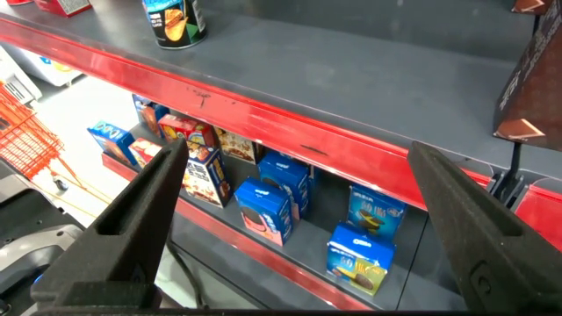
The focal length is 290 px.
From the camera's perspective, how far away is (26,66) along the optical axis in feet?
5.959

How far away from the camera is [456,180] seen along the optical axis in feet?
0.321

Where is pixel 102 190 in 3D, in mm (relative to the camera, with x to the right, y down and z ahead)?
(-782, 143, 1255)

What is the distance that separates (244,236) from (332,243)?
0.738 feet

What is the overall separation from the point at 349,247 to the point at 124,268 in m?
0.424

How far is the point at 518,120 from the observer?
0.633 feet

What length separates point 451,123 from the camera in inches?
8.96

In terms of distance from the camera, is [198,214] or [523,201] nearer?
[523,201]

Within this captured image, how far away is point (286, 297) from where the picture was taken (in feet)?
2.519

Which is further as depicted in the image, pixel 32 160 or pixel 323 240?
pixel 32 160

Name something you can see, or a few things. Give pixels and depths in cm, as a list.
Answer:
- orange cart (22,114): 85.9 cm

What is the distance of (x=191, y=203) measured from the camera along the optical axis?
0.680 m

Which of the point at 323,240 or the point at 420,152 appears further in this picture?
the point at 323,240

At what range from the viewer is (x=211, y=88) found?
0.302 metres

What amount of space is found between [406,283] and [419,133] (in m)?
0.407

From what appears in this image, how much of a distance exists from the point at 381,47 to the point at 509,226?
10.90 inches

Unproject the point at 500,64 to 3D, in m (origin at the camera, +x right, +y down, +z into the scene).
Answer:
(0.211, -0.089, 0.272)

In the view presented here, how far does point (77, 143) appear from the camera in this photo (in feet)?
4.823
